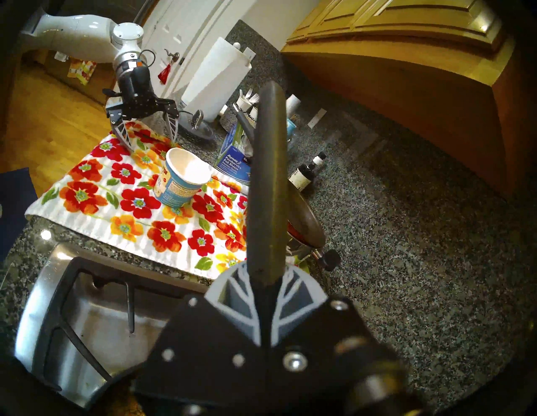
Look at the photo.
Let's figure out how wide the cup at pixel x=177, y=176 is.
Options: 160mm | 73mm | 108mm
73mm
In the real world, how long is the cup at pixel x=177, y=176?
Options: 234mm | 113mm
113mm
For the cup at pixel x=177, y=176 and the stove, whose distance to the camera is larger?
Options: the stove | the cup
the cup
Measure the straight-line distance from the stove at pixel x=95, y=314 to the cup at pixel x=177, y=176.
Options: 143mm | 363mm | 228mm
228mm
